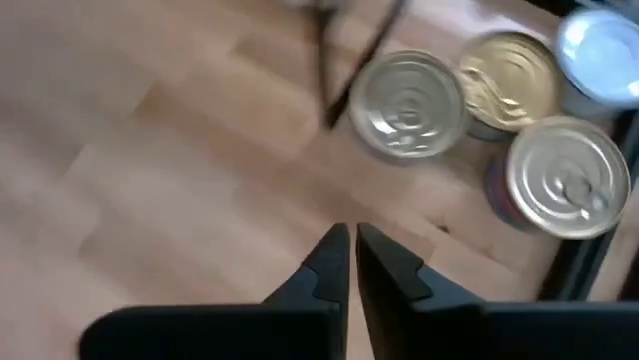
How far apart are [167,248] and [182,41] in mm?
190

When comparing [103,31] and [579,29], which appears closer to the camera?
[579,29]

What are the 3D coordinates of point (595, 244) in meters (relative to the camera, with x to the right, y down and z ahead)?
(0.209, 0.050, 0.248)

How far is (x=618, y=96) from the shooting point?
9.90 inches

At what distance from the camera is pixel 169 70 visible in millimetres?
296

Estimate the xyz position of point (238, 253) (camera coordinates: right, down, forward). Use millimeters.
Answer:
(-72, 60, 265)

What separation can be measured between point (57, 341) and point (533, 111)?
41.9 cm

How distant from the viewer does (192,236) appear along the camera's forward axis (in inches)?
10.56

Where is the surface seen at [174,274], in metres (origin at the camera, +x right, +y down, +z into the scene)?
(-0.124, 0.077, 0.263)

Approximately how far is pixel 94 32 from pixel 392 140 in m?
0.30

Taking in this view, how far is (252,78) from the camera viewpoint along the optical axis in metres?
0.29

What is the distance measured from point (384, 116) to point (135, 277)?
0.24 m

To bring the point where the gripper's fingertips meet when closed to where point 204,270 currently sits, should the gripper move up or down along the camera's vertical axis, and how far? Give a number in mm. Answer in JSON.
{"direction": "down", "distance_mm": 55}

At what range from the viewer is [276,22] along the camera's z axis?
0.30 meters

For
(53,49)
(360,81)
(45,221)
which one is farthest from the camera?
(53,49)

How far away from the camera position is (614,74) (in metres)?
0.25

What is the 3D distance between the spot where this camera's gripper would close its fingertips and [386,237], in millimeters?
20

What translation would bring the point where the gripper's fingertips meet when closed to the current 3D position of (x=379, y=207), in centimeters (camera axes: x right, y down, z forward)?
(3.5, 0.5, 16.2)

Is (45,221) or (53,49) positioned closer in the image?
(45,221)

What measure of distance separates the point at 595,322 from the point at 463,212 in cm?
25.0

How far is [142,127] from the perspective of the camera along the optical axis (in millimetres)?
286

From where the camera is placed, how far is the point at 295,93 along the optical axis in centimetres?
29.1

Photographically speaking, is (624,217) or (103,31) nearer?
(624,217)

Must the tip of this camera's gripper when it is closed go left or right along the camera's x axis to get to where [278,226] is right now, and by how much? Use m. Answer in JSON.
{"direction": "left", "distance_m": 0.050}

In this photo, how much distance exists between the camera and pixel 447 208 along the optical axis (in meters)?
0.27

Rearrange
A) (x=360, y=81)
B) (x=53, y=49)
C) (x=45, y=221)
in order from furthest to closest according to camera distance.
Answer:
(x=53, y=49) → (x=45, y=221) → (x=360, y=81)

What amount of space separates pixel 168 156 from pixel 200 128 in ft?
0.12
